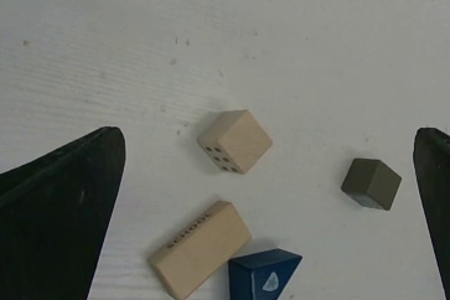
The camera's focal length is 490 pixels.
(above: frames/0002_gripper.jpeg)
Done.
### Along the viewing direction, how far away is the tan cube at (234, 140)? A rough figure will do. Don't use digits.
Thirty centimetres.

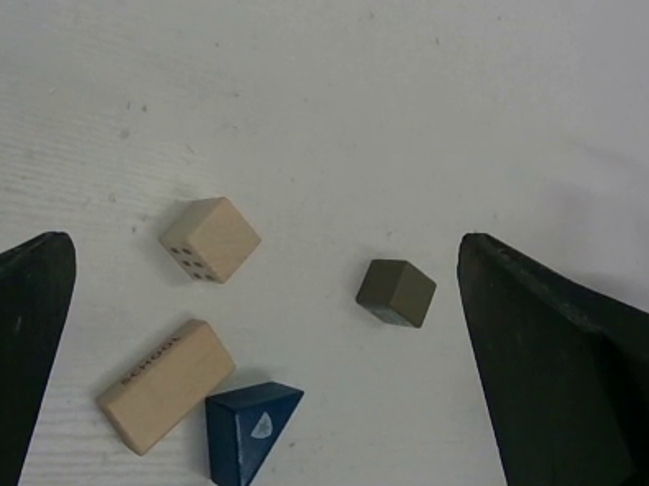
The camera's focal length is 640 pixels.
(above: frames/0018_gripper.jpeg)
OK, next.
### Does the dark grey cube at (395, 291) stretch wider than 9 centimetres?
No.

